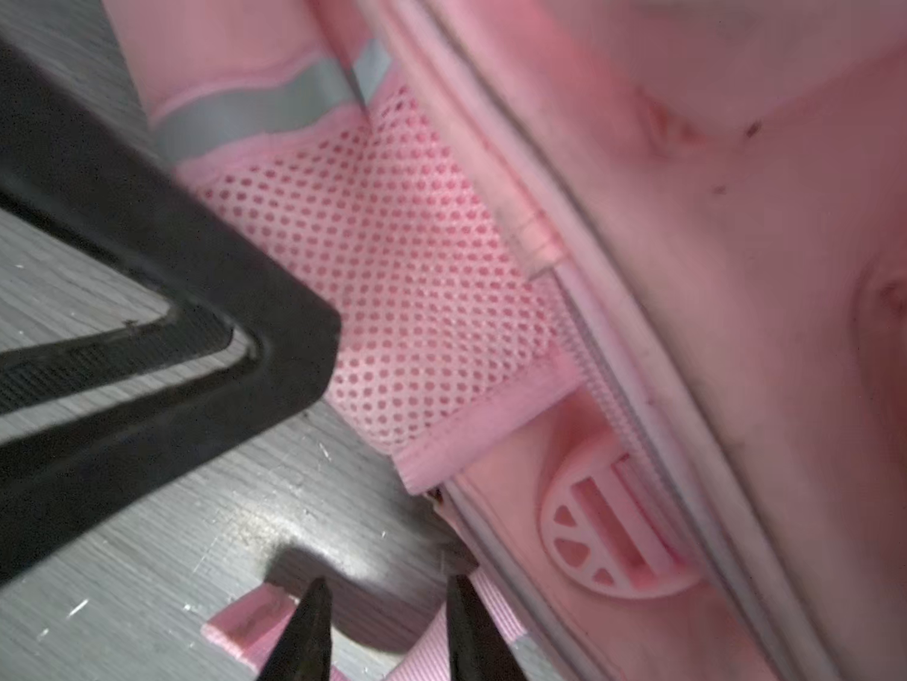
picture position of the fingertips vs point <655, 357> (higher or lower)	Lower
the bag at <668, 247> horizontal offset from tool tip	Right by 4 centimetres
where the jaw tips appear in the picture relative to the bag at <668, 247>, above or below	Below
